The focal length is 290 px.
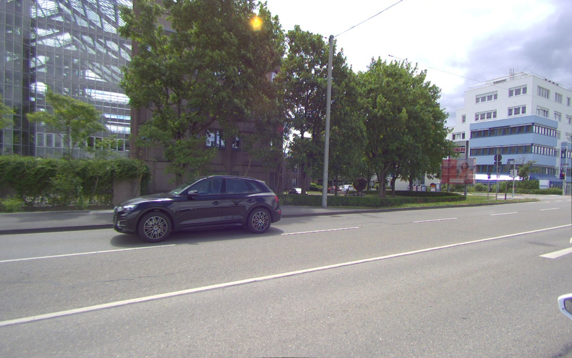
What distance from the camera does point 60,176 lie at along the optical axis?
1301 centimetres

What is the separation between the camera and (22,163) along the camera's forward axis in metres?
12.4

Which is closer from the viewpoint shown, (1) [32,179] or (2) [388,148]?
(1) [32,179]

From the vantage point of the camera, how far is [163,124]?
49.6 ft

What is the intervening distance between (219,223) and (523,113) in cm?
6778

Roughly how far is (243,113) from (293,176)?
4744cm

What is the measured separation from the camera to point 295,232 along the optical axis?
8.44 metres

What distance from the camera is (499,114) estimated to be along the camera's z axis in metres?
59.8

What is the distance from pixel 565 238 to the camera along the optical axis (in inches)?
314

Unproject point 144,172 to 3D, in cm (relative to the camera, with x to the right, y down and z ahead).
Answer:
(-754, -43, 1541)

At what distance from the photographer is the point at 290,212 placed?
923 centimetres

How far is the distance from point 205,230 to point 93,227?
3.48 meters

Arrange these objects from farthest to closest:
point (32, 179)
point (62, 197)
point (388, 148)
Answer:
point (388, 148), point (62, 197), point (32, 179)

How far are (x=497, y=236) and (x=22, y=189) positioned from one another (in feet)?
58.5

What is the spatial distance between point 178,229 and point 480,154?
230ft

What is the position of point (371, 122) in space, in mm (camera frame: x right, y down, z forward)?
(7008, -4740, 24811)

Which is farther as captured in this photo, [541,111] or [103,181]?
[541,111]

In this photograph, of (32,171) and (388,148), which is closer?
(32,171)

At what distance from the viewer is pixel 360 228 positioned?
9.44 m

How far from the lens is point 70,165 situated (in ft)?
39.1

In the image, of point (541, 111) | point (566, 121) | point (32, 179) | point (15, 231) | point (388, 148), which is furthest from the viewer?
point (566, 121)

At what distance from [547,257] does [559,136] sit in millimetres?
79012

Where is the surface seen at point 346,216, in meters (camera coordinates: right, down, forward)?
(2.52, 1.43, 12.56)
